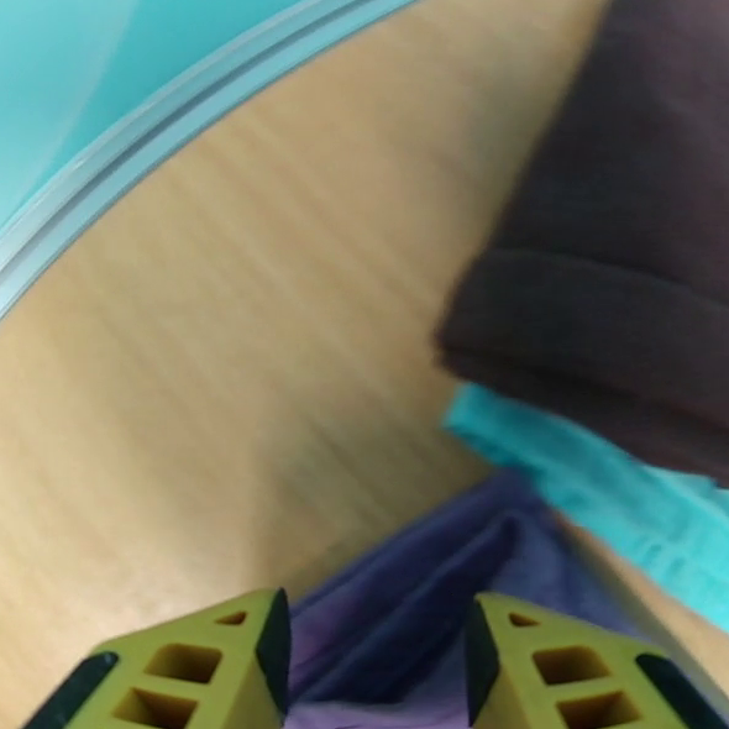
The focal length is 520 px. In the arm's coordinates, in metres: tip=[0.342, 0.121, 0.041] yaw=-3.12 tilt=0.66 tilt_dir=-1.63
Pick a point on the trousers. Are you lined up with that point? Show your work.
Trousers: at (415, 576)
Spot straight below the gripper: (384, 584)
Error right in the image ~ 0.008 m
Error up in the image ~ 0.002 m
Image right, in the arm's axes = (cos(yaw), sin(yaw)) = (cos(-3.12), sin(-3.12)) = (-1.000, -0.022)
Image up, in the arm's axes = (-sin(yaw), cos(yaw)) = (0.022, -1.000)
Move = error right * image right + error up * image up = 0.008 * (-1.000, -0.022) + 0.002 * (0.022, -1.000) = (-0.008, -0.002) m
Goal = tip + move = (0.342, 0.121) + (-0.008, -0.002) = (0.334, 0.119) m
Distance to move = sqrt((-0.008)**2 + (-0.002)**2) = 0.008 m
Lined up (within 0.02 m)? 0.008 < 0.02, so yes
